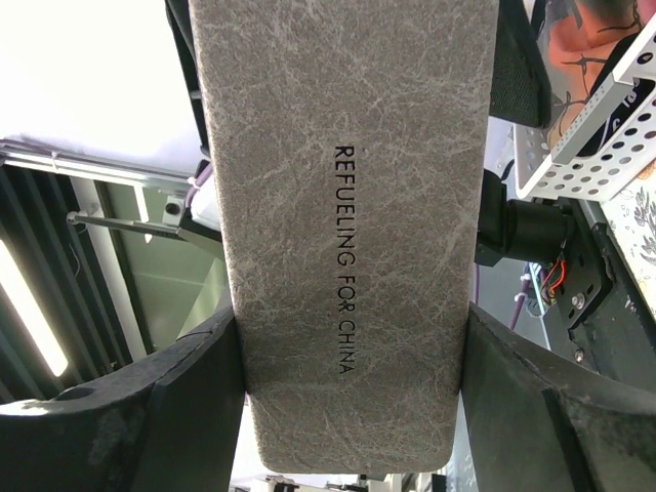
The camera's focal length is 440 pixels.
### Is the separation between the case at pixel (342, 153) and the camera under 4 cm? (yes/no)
No.

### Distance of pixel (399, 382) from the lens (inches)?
4.9 in.

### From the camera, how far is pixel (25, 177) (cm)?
292.8 cm.

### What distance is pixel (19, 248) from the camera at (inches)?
116.9 in.

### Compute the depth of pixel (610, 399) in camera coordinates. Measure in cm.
6.1 cm.

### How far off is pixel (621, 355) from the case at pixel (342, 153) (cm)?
34.0 cm.

